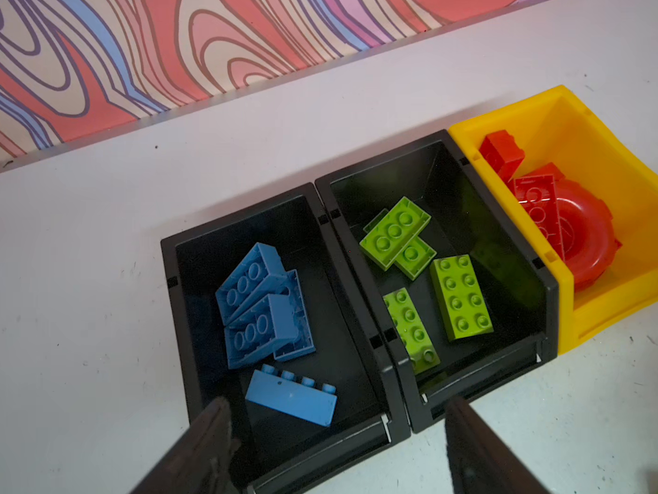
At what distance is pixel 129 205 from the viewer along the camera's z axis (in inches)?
13.75

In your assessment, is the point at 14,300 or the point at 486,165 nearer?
the point at 486,165

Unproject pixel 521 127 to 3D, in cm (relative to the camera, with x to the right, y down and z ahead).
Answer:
(17.7, -10.2, 27.9)

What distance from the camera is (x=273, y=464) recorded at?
0.780ft

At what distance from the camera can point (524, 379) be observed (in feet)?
0.830

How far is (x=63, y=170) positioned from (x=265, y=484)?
15.38 inches

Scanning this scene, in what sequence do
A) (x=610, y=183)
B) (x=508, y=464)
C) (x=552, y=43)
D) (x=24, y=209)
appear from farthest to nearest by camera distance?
(x=552, y=43)
(x=24, y=209)
(x=610, y=183)
(x=508, y=464)

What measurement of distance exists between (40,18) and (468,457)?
1.563ft

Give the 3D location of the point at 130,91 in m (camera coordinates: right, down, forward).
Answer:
(-0.246, -0.181, 0.397)

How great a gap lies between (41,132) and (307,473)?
0.476 m

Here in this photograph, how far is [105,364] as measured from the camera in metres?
0.283

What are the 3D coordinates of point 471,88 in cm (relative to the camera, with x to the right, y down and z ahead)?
(18.1, -18.6, 38.7)

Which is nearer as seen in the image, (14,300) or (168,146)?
(14,300)

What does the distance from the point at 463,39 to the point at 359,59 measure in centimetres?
14.9

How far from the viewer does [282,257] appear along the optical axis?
1.008ft

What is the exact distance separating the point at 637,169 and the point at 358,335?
0.247 meters

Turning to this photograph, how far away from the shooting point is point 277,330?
8.79 inches

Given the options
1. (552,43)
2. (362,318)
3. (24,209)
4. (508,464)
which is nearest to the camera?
(508,464)

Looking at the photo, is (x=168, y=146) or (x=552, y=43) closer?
(x=168, y=146)

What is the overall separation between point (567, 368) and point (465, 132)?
20.0cm

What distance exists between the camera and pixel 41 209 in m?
0.356

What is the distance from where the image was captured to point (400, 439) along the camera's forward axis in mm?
214

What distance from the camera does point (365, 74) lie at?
0.409 metres
